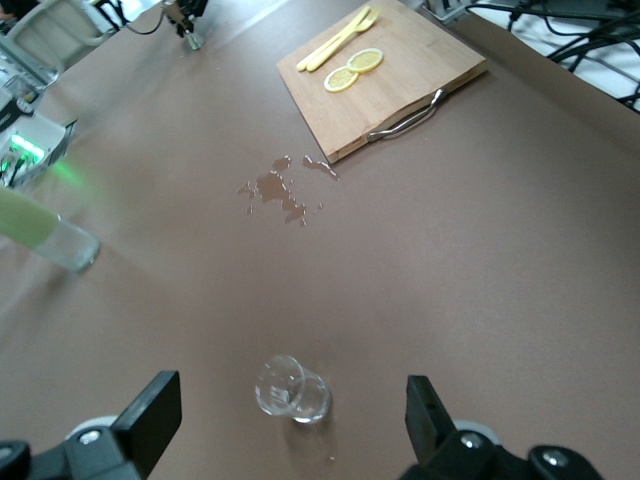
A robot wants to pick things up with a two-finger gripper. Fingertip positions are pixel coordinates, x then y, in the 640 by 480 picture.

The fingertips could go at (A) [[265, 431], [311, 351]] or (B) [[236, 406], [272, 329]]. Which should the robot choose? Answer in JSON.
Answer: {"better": "A", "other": "misses"}

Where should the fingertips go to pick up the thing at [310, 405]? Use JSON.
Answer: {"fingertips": [[269, 427], [310, 357]]}

